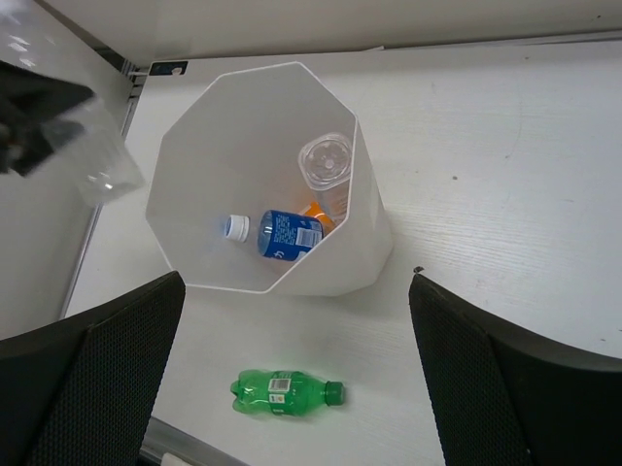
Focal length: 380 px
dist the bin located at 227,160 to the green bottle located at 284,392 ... 12 inches
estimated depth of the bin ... 17 inches
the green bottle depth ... 20 inches
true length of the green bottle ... 6 inches
